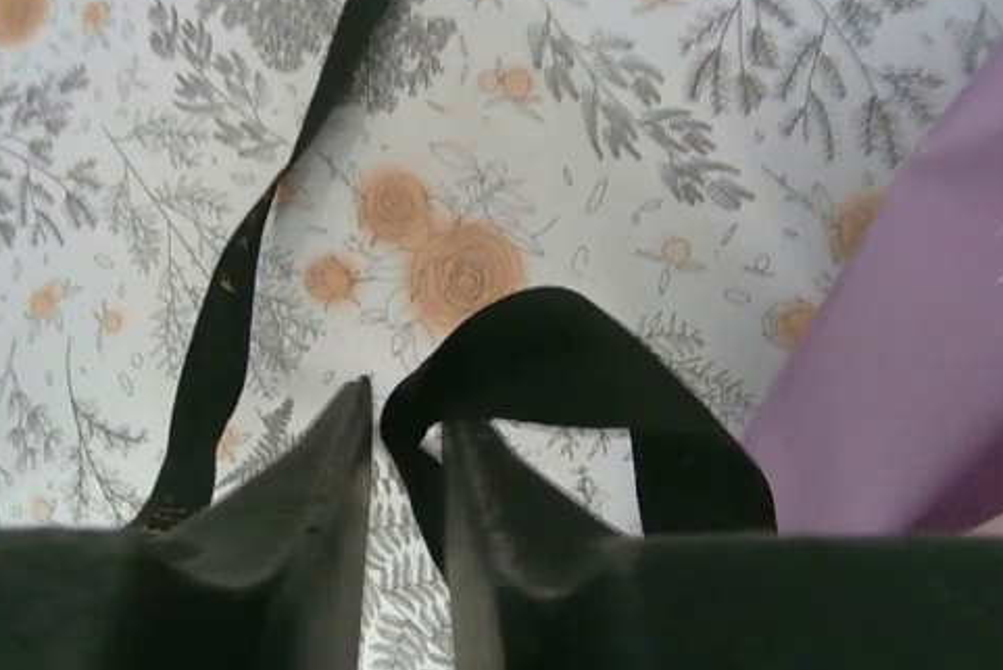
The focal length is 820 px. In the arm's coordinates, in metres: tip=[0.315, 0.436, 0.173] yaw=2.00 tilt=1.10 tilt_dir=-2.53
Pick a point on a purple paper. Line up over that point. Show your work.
Purple paper: pixel (922, 412)
Going straight down, the gripper lands at: (557, 436)
Error right in the image ≈ 0.104 m
Error up in the image ≈ 0.003 m
Image right, in the arm's axes = (cos(yaw), sin(yaw)) = (cos(2.00), sin(2.00)) = (-0.416, 0.909)
Image up, in the arm's axes = (-sin(yaw), cos(yaw)) = (-0.909, -0.416)
Move = error right * image right + error up * image up = 0.104 * (-0.416, 0.909) + 0.003 * (-0.909, -0.416) = (-0.046, 0.093) m
Goal = tip + move = (0.315, 0.436) + (-0.046, 0.093) = (0.269, 0.529) m
Distance to move = sqrt((-0.046)^2 + 0.093^2) = 0.104 m
Already lined up (within 0.02 m)? 0.104 >= 0.02, so no
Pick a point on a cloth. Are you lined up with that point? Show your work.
Cloth: pixel (676, 40)
Going straight down, the gripper lands at: (557, 436)
Error right in the image ≈ 0.049 m
Error up in the image ≈ 0.143 m
Image right, in the arm's axes = (cos(yaw), sin(yaw)) = (cos(2.00), sin(2.00)) = (-0.416, 0.909)
Image up, in the arm's axes = (-sin(yaw), cos(yaw)) = (-0.909, -0.416)
Move = error right * image right + error up * image up = 0.049 * (-0.416, 0.909) + 0.143 * (-0.909, -0.416) = (-0.150, -0.015) m
Goal = tip + move = (0.315, 0.436) + (-0.150, -0.015) = (0.165, 0.421) m
Distance to move = sqrt((-0.150)^2 + (-0.015)^2) = 0.151 m
Lined up (within 0.02 m)? 0.151 >= 0.02, so no
